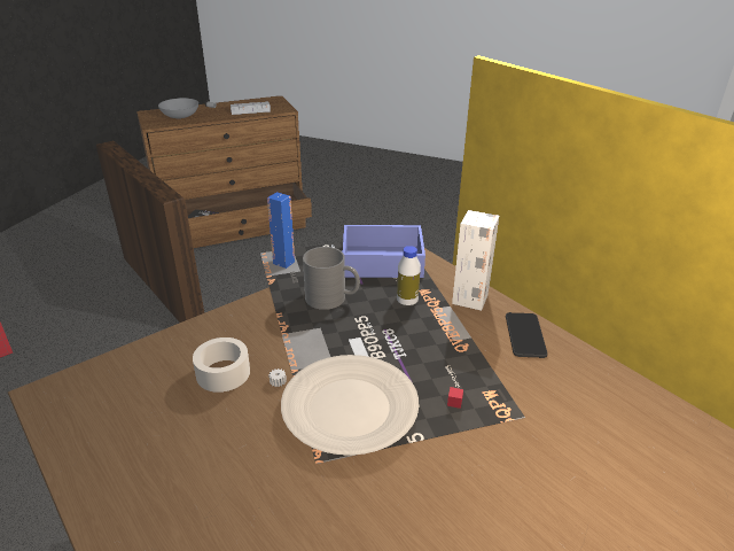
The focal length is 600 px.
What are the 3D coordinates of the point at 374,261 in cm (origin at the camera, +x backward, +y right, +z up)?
(-142.7, 1.8, 3.4)

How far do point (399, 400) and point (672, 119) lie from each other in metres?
0.771

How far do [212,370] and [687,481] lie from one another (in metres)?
0.825

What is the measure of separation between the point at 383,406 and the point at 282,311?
0.364 metres

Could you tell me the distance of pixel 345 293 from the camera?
135.1cm

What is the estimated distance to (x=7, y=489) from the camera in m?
1.833

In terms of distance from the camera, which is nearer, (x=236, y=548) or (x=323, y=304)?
(x=236, y=548)

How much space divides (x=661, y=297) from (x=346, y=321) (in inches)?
27.73

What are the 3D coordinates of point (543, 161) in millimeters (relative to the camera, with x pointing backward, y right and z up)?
(-1469, 431, 279)

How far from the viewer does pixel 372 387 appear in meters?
1.130

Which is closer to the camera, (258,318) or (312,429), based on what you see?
(312,429)

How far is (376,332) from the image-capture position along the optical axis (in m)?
1.275

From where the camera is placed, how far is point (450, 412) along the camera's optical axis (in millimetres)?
1084

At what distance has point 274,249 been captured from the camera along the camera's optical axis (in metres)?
1.470

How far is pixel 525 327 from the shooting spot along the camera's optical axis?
4.203 feet

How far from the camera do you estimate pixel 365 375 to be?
1.151m

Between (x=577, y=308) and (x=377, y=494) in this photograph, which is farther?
(x=577, y=308)
